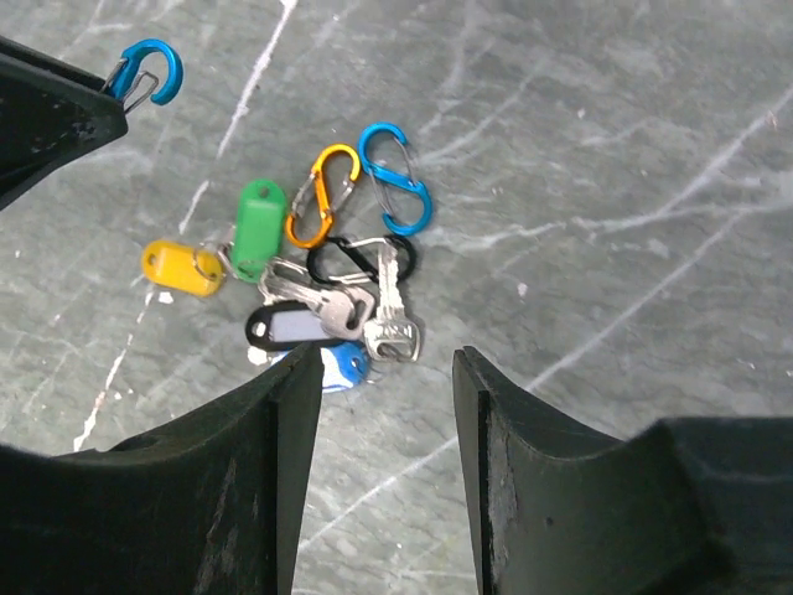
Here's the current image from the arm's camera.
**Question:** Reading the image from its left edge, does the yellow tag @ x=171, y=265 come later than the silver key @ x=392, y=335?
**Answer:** no

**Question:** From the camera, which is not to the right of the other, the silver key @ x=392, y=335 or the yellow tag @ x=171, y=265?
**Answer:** the yellow tag

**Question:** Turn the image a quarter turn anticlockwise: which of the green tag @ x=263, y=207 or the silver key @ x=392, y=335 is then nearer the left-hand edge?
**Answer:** the green tag

